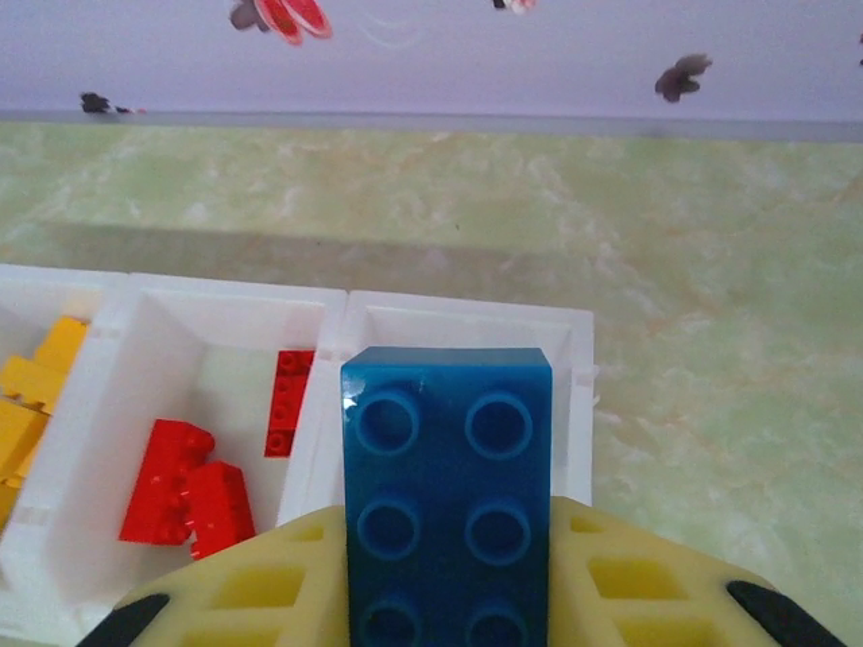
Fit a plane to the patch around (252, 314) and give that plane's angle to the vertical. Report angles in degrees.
2 degrees
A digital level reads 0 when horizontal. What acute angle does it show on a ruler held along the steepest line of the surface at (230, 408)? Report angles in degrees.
1 degree
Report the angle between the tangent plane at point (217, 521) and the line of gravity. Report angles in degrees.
90 degrees
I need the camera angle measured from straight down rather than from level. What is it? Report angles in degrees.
24 degrees
